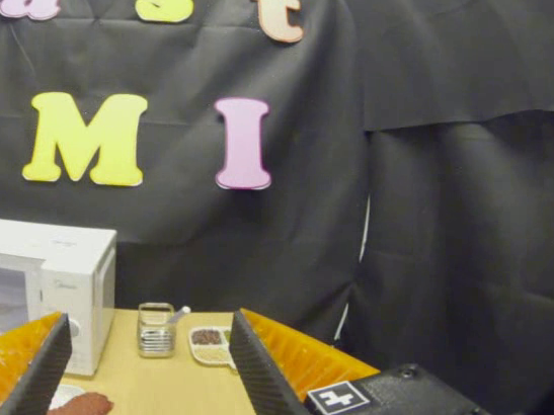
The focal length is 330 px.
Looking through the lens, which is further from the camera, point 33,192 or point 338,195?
point 338,195

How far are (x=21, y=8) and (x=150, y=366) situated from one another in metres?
1.219

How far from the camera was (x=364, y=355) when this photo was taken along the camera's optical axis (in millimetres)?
941

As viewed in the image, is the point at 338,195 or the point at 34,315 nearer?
the point at 34,315

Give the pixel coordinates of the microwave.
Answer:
[16,273]

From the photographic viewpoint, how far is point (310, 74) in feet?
3.192

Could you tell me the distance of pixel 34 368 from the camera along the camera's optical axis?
0.077 meters

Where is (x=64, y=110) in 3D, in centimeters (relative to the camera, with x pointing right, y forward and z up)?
(-57.2, 72.6, 31.3)

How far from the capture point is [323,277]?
3.364 feet

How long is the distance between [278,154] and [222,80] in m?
0.293

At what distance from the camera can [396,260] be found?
36.26 inches

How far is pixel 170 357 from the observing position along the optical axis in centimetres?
57.1

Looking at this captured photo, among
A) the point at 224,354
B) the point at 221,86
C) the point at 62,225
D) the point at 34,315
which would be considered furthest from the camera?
the point at 221,86

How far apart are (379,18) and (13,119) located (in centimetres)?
124.3

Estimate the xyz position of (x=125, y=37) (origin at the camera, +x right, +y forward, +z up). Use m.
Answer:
(-0.401, 0.768, 0.577)

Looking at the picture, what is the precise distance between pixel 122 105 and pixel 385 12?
3.098 ft

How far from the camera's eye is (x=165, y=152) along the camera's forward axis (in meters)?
0.843

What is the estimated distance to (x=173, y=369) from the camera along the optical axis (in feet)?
1.743
